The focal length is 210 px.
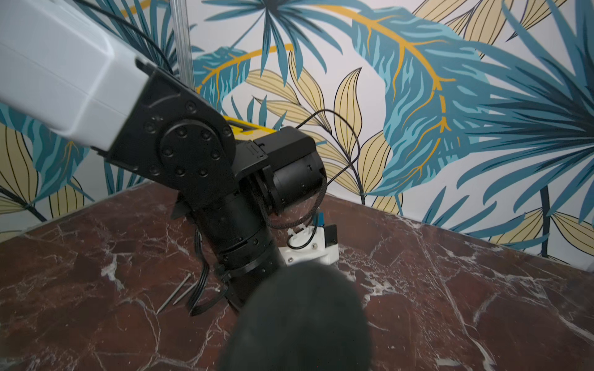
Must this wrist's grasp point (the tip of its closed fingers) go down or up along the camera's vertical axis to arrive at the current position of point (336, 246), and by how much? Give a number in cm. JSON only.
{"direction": "down", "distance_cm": 2.7}

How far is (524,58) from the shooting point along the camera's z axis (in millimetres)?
423

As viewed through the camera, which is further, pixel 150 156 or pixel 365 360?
pixel 150 156

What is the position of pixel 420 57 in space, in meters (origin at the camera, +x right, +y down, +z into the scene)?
(0.299, -0.272, 0.485)

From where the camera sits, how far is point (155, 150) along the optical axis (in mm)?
124

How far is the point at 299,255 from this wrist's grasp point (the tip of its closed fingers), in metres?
0.137

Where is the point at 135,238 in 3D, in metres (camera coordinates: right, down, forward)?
(-0.313, 0.105, 0.419)

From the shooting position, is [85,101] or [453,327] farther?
[453,327]

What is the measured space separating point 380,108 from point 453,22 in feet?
0.670

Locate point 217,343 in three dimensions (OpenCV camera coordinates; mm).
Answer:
(-97, 198, 275)

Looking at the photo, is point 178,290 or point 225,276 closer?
point 225,276

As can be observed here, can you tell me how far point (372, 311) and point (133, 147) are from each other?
1.221ft

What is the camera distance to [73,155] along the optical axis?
515mm

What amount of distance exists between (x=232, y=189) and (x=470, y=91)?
584mm

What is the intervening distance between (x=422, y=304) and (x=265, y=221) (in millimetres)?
330

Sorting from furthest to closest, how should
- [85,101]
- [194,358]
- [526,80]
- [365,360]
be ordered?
[526,80] > [194,358] > [85,101] > [365,360]

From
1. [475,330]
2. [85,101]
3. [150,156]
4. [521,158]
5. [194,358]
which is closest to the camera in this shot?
[85,101]

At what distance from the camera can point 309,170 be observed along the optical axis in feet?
0.643

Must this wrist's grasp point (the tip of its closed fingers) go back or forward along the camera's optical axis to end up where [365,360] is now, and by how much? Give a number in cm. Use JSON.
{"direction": "back", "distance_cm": 3.5}

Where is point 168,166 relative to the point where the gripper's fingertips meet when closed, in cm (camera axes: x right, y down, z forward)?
(-7.5, -6.0, 3.1)

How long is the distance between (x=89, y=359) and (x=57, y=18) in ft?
1.109

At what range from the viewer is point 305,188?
0.198m

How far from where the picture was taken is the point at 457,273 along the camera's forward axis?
1.377 feet

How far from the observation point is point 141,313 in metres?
0.299

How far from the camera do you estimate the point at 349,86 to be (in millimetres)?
562

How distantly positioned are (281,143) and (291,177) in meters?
0.029

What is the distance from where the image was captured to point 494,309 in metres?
0.357
